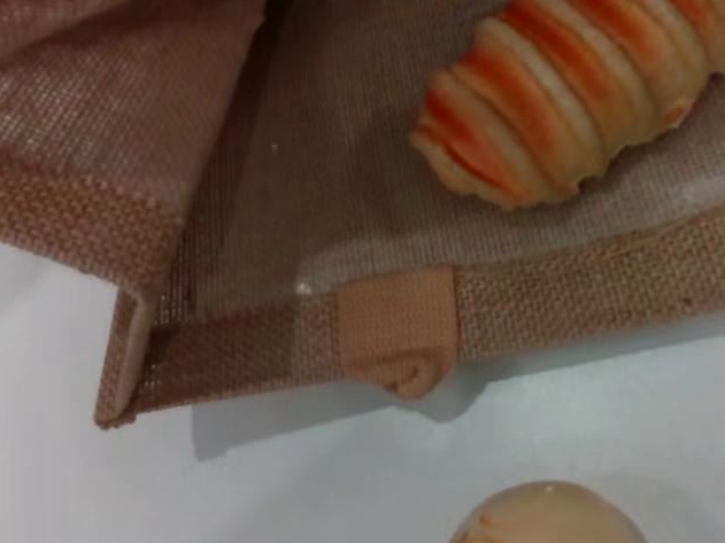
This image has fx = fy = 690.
- Quick one: depth of the point at [440, 431]?
- 241 millimetres.
- How far does the point at [95, 498] lie from the point of view of this shot?
- 287 millimetres.
- So is the point at [544, 253] further from the camera than 170 millimetres, would you say? Answer yes or no.
- Yes.
- Looking at this photo, what's the depth of the point at [229, 245]?
- 245 millimetres.
